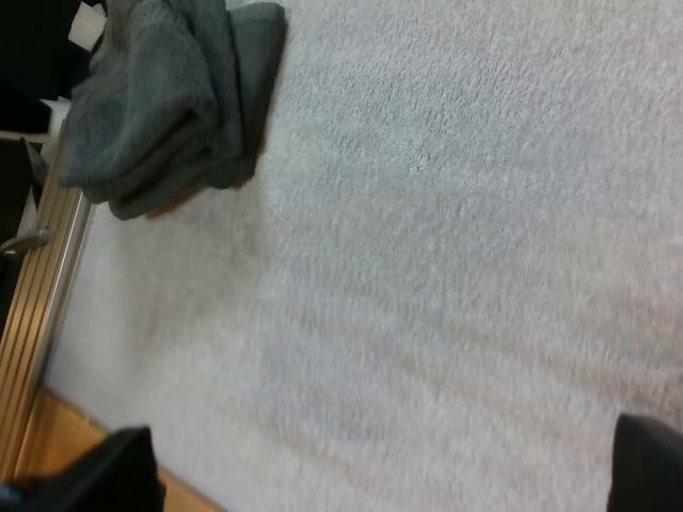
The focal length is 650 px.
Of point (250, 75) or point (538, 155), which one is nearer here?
point (538, 155)

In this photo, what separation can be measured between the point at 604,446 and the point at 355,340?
0.16 meters

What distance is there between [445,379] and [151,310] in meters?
0.28

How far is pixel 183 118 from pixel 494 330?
269mm

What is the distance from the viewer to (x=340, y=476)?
0.41 m

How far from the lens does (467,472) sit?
35.6cm

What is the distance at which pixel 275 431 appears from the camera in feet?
1.45

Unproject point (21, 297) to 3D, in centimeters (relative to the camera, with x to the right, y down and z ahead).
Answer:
(-34.6, 3.3, 69.2)

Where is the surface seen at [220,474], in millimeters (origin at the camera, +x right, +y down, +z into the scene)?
(-92, 149, 466)

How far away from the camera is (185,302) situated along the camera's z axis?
1.713 feet

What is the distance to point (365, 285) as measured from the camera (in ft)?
1.37

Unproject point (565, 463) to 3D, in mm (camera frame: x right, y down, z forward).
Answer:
(108, 98, 326)

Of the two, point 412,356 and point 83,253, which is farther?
point 83,253

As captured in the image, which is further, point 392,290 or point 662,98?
point 392,290

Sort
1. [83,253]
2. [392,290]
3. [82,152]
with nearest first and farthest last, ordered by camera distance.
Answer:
1. [392,290]
2. [82,152]
3. [83,253]

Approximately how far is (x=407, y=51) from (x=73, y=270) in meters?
0.42

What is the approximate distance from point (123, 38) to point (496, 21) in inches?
12.27

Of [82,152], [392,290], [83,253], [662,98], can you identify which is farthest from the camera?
[83,253]

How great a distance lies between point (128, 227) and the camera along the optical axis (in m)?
0.59

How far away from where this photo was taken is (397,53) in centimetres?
43.4

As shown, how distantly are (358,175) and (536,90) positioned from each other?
12.6 cm

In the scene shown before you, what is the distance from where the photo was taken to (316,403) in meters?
0.42

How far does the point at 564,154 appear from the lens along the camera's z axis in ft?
1.16
